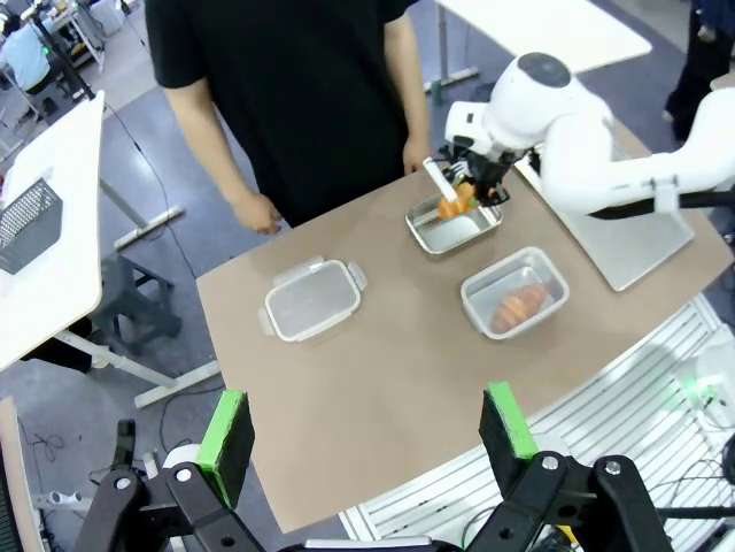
* **the spot at pixel x=172, y=294 distance from lens:** 201.3 centimetres
* **distant one of the spot at pixel x=389, y=98, the spot at pixel x=250, y=169:** The spot at pixel x=250, y=169
* **Euclidean distance the spot at pixel x=454, y=144 to the spot at pixel x=389, y=98:** 33.4 centimetres
* **far object the spot at pixel x=294, y=426 vs the spot at pixel x=454, y=144:** The spot at pixel x=294, y=426
* **range the spot at pixel x=294, y=426 to the spot at pixel x=329, y=339:** 18.3 centimetres
* **depth reading for the spot at pixel x=329, y=339:** 81.9 centimetres
* **the spot at pixel x=517, y=138 range from camera:** 52.4 centimetres
* **distance between the spot at pixel x=250, y=169 and the spot at pixel x=172, y=294:** 83.5 centimetres
